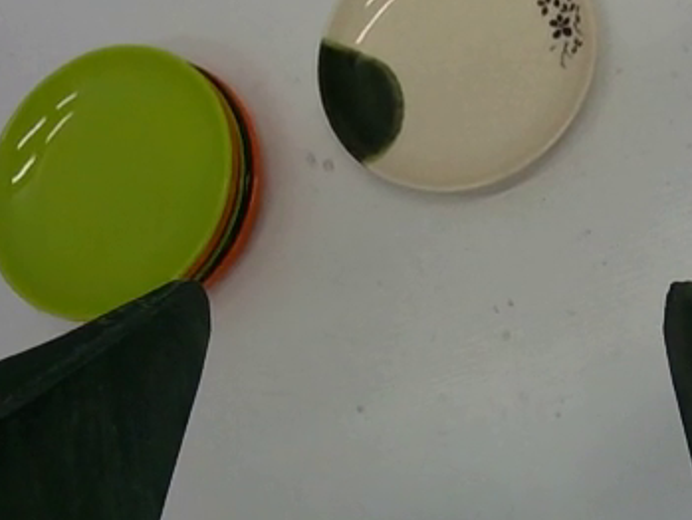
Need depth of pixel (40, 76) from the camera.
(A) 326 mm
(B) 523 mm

(B)

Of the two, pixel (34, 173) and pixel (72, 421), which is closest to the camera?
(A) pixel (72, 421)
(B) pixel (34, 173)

(A)

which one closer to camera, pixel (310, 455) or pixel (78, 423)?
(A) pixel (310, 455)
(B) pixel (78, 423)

(B)

